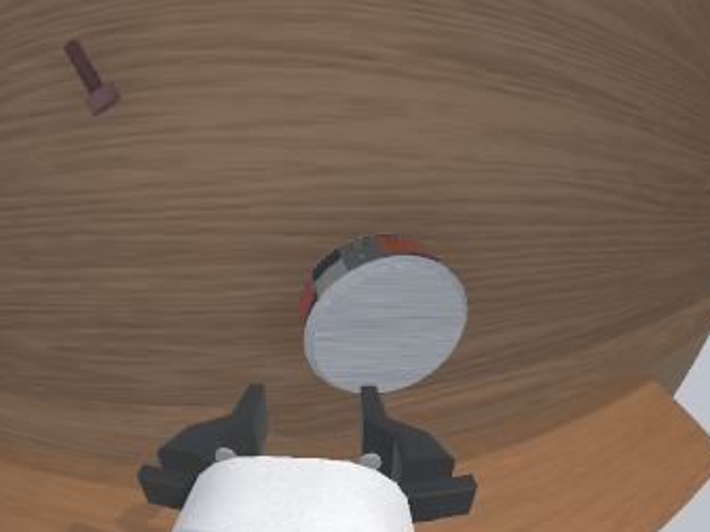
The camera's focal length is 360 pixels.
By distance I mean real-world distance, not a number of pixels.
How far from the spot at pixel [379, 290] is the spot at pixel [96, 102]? 147 millimeters.
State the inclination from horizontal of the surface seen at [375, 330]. 0°.
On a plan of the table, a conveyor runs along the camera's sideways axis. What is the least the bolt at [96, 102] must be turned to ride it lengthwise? 62°.
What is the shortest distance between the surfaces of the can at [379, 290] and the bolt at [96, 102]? 124 millimeters.
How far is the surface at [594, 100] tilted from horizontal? 0°.
